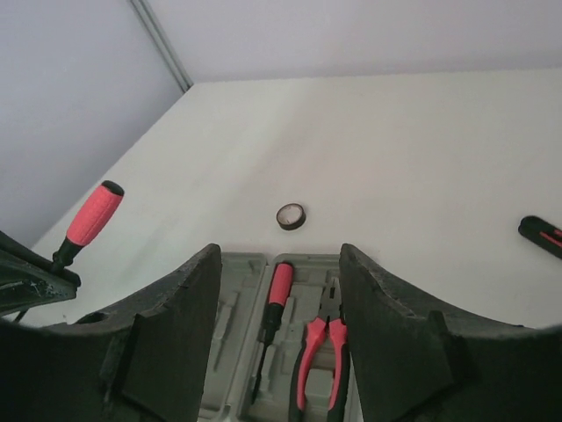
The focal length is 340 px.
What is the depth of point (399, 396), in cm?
7.5
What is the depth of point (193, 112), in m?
0.839
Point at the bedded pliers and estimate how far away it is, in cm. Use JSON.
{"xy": [328, 321], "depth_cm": 37.4}
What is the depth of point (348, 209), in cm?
48.8
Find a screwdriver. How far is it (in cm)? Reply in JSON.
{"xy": [282, 281], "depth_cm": 41.6}
